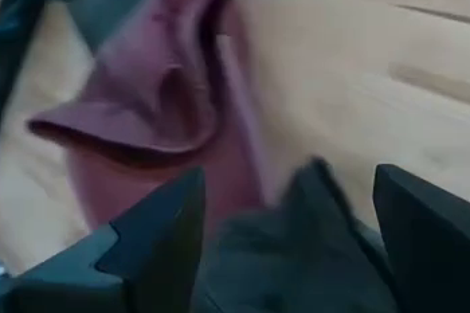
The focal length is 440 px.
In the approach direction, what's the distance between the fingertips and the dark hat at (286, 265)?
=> It's 11.7 centimeters.
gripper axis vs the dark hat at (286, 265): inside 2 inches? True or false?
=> False.
